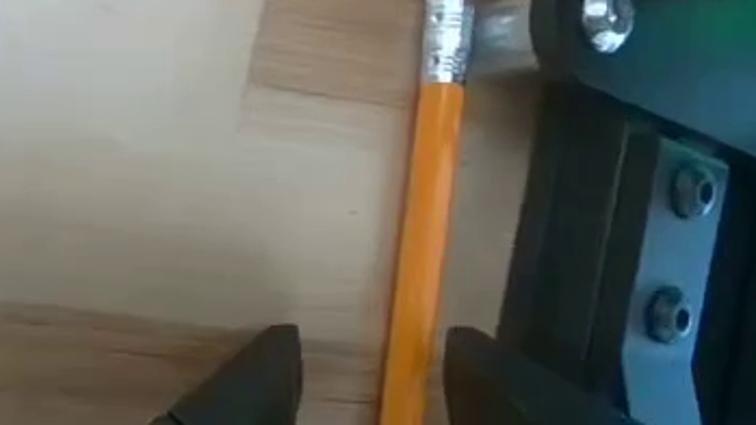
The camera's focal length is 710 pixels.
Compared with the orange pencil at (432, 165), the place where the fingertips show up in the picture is lower.
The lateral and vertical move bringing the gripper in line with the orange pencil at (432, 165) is 0.4 in to the right and 1.1 in up.
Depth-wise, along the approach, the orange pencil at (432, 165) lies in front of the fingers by 0.5 in.
